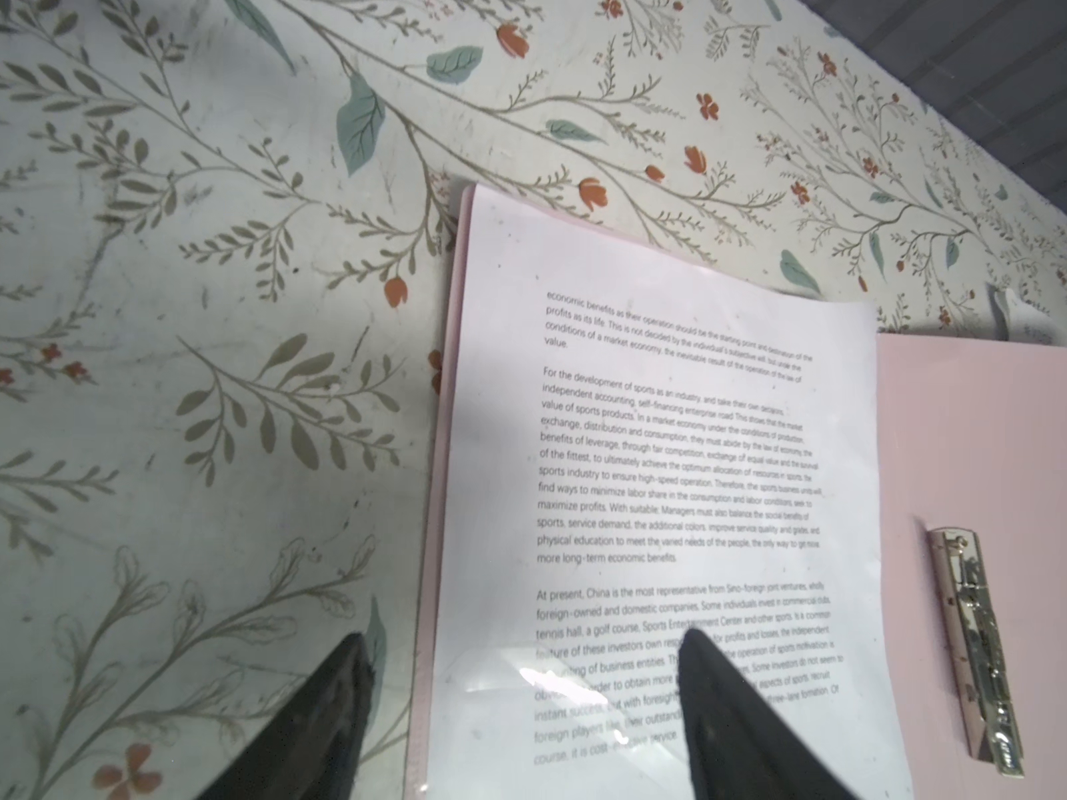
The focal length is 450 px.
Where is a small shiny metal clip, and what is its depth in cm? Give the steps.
Position in the image: (976, 651)
Edges: (951, 658), (1002, 648)
Size in the image = √((1002 − 951)² + (658 − 648)²) = 52 px
Actual size ≈ 2.4 cm
Depth = focal length × actual size / size in the image = 450 × 2.4 / 52 = 20.8 cm
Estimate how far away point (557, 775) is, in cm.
13.9
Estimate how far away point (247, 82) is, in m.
0.151
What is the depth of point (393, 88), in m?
0.173
